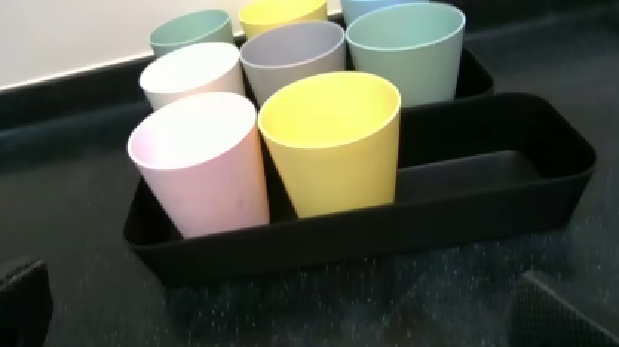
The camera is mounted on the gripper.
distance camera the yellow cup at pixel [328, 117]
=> around 30.0 cm
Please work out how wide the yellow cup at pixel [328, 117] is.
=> around 6.6 cm
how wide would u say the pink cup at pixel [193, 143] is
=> around 6.5 cm
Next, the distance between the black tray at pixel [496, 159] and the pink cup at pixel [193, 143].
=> around 19.9 cm
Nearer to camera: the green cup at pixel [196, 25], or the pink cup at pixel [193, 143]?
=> the pink cup
